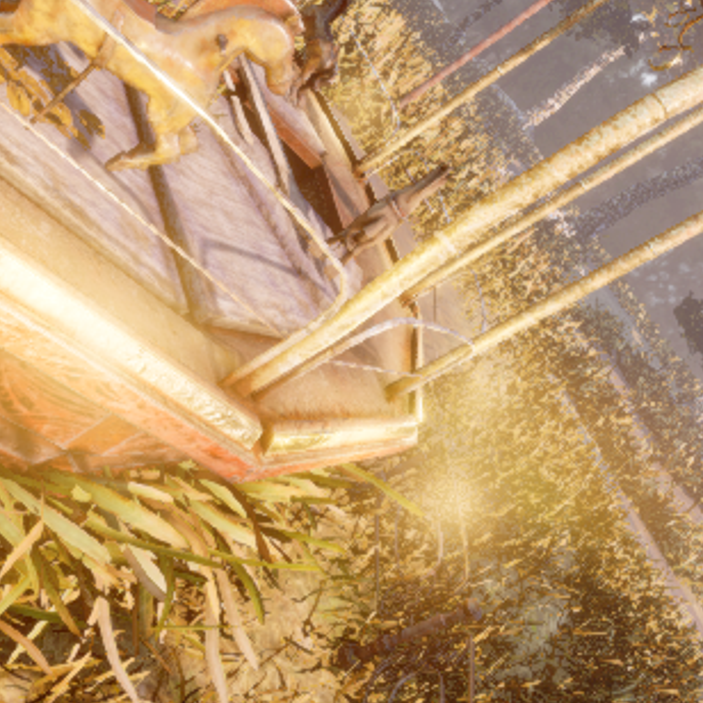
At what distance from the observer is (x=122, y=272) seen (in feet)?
8.27

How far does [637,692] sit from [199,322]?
24.4 ft

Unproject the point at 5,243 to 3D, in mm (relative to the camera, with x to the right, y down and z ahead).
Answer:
(-947, -294, 1899)

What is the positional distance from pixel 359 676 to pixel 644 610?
5374mm

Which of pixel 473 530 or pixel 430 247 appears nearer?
pixel 430 247

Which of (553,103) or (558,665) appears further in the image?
(553,103)

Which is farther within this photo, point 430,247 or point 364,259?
point 364,259

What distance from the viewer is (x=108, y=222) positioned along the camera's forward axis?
279 centimetres

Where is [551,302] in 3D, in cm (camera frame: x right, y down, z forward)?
(109, -27, 429)

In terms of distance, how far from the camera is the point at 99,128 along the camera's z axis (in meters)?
3.17

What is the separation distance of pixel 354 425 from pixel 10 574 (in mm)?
1695

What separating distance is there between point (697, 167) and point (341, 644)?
139 ft

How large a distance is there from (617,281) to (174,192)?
2024 inches

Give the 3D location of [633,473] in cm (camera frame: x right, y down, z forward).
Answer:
(614, 275, 1702)

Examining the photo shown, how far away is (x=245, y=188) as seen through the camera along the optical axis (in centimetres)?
457

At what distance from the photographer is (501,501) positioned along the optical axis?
8.69 m

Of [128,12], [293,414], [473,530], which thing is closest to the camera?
[128,12]

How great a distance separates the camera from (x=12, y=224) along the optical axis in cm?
210

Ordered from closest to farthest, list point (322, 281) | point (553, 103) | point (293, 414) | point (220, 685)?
1. point (293, 414)
2. point (220, 685)
3. point (322, 281)
4. point (553, 103)

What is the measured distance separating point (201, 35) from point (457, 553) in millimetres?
6101

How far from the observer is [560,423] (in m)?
11.5

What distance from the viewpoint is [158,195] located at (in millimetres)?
3454

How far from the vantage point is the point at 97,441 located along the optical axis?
3161 mm
